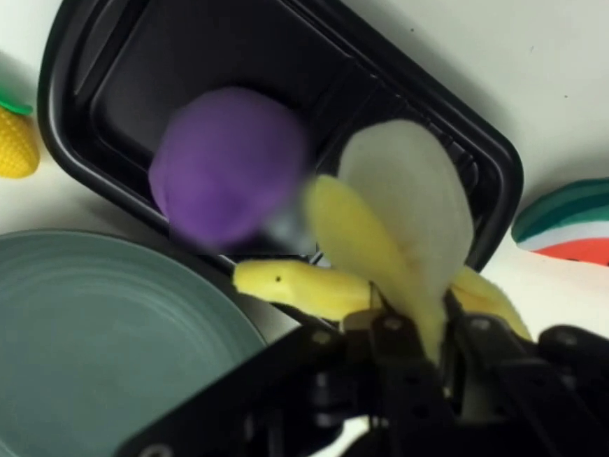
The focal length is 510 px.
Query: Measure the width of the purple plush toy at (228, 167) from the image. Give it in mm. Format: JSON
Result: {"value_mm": 67}
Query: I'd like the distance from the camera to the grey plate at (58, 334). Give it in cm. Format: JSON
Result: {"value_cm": 33.7}
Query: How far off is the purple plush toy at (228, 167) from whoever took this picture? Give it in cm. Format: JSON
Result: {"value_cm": 23.8}
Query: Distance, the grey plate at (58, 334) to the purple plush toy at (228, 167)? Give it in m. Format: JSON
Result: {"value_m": 0.188}
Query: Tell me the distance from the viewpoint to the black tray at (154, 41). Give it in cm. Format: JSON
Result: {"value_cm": 26.9}
